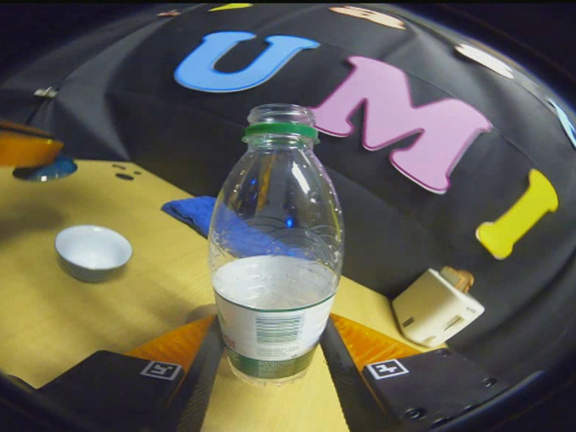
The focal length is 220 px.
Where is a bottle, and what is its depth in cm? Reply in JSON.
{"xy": [275, 228], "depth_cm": 8.8}
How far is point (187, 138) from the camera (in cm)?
49.1
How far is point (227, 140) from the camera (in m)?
0.466
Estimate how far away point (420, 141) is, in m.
0.330
